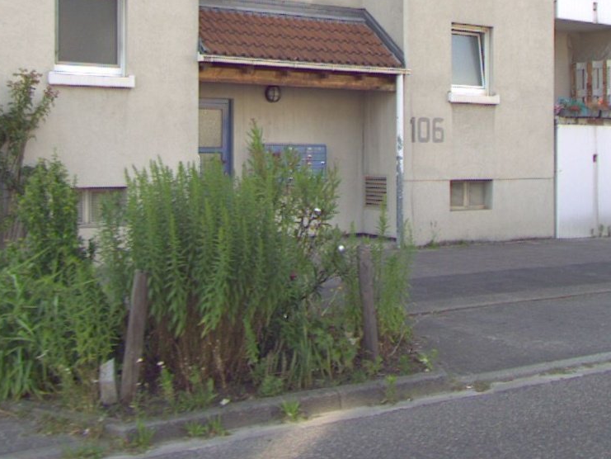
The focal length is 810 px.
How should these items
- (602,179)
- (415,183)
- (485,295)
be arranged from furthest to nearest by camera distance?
(602,179)
(415,183)
(485,295)

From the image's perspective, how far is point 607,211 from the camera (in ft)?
52.6

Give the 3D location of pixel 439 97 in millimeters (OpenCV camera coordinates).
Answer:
(2159, -2065, 13316)

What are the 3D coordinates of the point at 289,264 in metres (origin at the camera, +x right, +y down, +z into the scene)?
(-0.11, 0.22, 5.44)

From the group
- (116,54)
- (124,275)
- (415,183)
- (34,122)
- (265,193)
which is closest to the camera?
(124,275)

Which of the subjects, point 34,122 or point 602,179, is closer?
point 34,122

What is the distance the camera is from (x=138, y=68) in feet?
33.6

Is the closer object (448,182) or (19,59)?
(19,59)

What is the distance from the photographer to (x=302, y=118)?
13.0m

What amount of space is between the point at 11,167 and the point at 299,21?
523 cm

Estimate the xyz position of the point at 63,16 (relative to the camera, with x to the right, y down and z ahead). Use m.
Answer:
(-3.04, -2.57, 9.79)

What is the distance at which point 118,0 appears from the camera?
33.1 feet

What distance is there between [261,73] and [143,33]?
1931 millimetres

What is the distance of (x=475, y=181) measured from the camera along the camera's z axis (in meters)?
14.2

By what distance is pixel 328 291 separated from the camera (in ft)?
29.4

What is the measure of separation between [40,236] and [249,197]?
1569 mm

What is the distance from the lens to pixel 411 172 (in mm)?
13075

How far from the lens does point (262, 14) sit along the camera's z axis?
12.3 meters

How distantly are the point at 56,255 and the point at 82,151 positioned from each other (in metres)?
4.39

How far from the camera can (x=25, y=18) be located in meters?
9.37

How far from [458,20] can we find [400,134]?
7.44ft

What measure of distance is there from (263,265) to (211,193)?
55 centimetres

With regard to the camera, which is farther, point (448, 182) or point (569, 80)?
point (569, 80)
